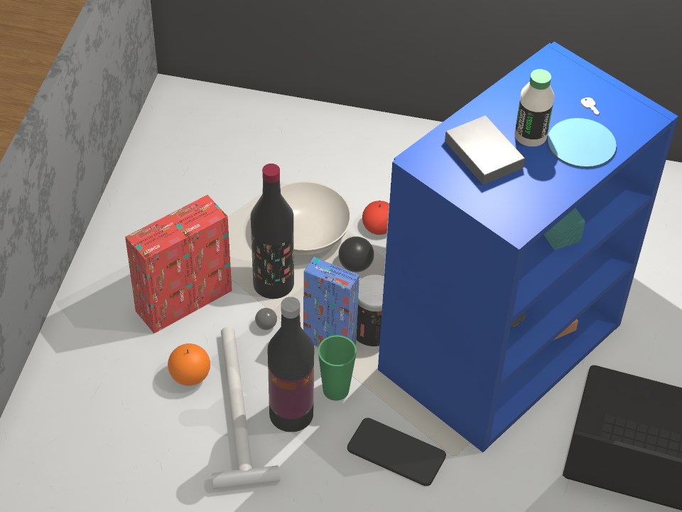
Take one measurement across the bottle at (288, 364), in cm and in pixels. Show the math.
Actual size ≈ 7.4 cm
Endpoints: (268, 364), (313, 364)
Apparent size = 313 - 268 = 45 px
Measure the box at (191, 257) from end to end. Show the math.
Actual size ≈ 19.1 cm
Endpoints: (132, 288), (228, 239)
Apparent size = √((228 - 132)² + (288 - 239)²) = 108 px
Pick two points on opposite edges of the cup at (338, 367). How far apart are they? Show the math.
Actual size ≈ 5.6 cm
Endpoints: (320, 367), (353, 367)
Apparent size = 353 - 320 = 33 px
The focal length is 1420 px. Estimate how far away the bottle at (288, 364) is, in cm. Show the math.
Distance = focal length × actual size / apparent size = 1420 × 7.4 / 45 = 233.5 cm
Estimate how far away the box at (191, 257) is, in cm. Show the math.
Distance = focal length × actual size / apparent size = 1420 × 19.1 / 108 = 251.1 cm
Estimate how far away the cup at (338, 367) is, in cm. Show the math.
Distance = focal length × actual size / apparent size = 1420 × 5.6 / 33 = 241.0 cm
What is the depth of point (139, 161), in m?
2.841
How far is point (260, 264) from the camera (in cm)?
255.5
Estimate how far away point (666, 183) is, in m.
2.834
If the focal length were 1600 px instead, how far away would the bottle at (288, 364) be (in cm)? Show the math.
Distance = focal length × actual size / apparent size = 1600 × 7.4 / 45 = 263.1 cm
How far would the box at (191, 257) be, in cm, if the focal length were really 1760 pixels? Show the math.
Distance = focal length × actual size / apparent size = 1760 × 19.1 / 108 = 311.3 cm
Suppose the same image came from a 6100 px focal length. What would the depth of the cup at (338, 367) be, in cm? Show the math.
Distance = focal length × actual size / apparent size = 6100 × 5.6 / 33 = 1035.2 cm
